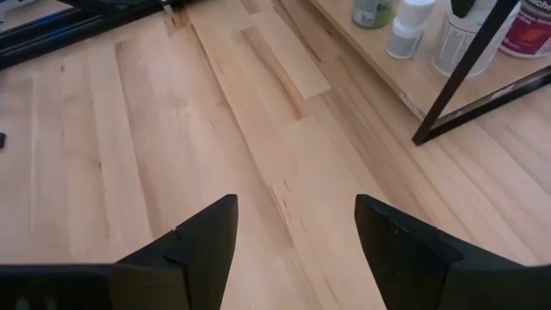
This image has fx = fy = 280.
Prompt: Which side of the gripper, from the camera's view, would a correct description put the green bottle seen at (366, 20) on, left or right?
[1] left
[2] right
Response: [2] right

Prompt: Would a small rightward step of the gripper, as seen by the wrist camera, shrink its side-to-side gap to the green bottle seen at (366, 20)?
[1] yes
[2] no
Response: [1] yes

